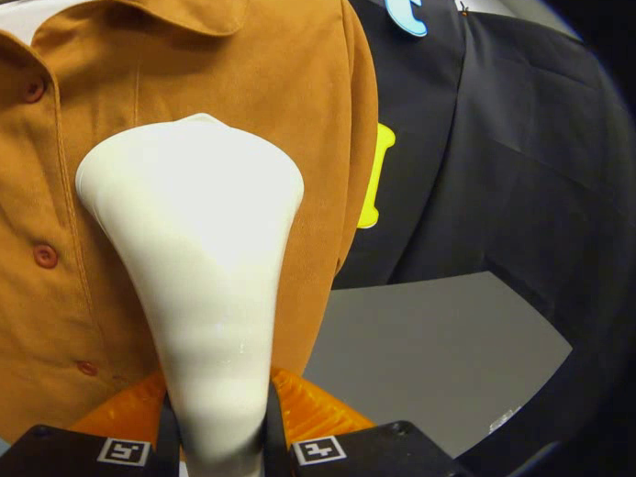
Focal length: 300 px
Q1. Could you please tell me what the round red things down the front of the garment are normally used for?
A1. They are buttons, normally used to fasten the front of a garment.

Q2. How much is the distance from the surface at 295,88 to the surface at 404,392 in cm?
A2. 29.9

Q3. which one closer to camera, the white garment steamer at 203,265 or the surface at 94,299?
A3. white garment steamer at 203,265

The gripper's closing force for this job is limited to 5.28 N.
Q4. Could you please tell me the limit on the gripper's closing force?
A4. 5.28 N

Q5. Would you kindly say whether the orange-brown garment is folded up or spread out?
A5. The orange-brown garment is spread out rather than folded up.

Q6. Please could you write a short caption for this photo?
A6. A gripper holds a smooth white object in front of an orange-brown buttoned garment.

